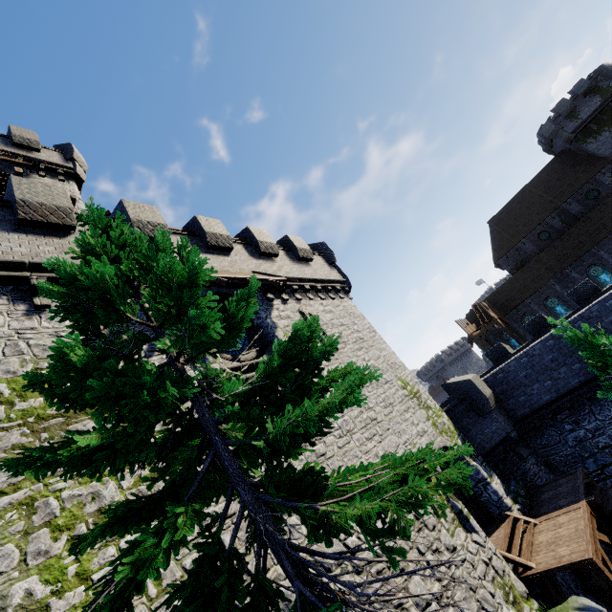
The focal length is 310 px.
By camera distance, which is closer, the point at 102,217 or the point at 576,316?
the point at 102,217

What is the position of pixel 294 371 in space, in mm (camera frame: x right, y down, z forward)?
(-204, 1116, 5215)

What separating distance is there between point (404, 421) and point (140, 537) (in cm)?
1200

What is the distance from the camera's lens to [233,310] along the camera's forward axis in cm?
496

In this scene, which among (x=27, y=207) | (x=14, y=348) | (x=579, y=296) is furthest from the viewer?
(x=579, y=296)

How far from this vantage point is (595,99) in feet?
113

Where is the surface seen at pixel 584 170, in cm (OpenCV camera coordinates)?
(3254, -1579, 3572)

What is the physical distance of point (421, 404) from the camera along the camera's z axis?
15195 mm

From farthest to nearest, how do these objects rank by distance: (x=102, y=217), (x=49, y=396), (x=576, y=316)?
1. (x=576, y=316)
2. (x=102, y=217)
3. (x=49, y=396)

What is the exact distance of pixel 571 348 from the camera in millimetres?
15312

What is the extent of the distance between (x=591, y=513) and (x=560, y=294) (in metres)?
31.7

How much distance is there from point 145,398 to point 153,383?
27 cm

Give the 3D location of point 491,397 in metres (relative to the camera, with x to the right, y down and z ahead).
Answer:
(9.85, 4.86, 16.30)

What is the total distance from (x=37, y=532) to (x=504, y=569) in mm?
12855

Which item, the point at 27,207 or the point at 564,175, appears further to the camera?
the point at 564,175

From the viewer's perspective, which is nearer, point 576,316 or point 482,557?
point 482,557

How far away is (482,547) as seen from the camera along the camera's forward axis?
10.2m

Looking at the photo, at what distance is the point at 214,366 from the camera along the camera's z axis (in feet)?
30.7

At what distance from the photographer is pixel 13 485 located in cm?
535

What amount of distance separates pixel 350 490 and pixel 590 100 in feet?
167

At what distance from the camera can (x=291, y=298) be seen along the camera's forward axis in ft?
49.8

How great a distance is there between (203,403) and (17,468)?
206 cm

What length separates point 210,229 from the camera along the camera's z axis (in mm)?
13555
